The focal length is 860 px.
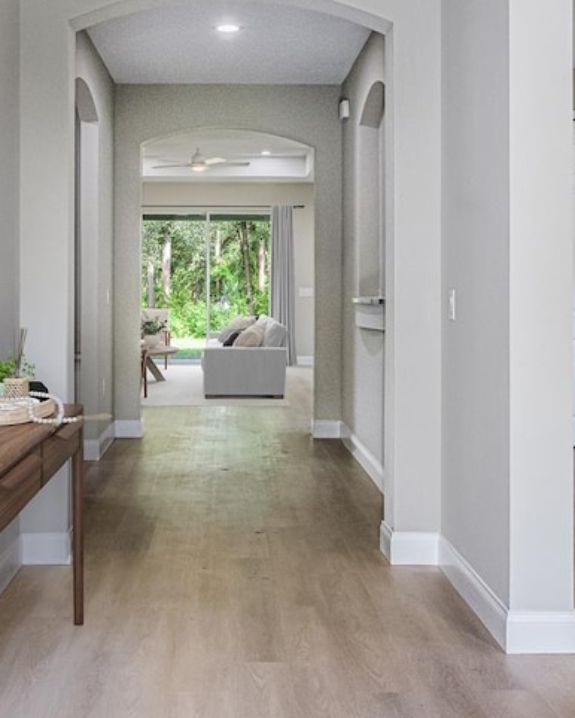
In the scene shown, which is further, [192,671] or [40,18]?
[40,18]

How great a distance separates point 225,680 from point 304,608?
64 centimetres

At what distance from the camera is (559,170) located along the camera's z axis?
277 centimetres

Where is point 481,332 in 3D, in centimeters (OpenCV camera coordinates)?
(68, -9, 309)

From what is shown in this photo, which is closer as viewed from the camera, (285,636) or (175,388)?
(285,636)

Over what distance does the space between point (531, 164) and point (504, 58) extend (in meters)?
0.36

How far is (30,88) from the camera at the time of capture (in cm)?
345

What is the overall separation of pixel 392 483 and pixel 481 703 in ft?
4.35

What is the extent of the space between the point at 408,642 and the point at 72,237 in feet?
6.94

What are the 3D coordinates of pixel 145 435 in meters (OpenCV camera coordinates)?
(-1.14, 0.61, 6.88)

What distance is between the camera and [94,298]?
5.99 meters

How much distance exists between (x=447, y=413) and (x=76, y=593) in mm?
1629

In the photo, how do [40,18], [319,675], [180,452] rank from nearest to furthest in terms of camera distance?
[319,675], [40,18], [180,452]

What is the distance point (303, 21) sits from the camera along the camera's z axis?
16.3 ft

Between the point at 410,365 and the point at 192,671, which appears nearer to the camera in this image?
the point at 192,671

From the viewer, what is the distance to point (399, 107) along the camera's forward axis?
359 cm

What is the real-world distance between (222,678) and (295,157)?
943 centimetres

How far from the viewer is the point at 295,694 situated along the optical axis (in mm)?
2467

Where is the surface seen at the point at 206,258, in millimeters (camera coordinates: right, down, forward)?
(-1254, -1552, 13151)

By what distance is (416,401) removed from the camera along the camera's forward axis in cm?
368

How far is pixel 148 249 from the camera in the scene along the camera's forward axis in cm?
1336

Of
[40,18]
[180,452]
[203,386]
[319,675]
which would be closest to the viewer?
[319,675]

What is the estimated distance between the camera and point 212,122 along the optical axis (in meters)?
6.47
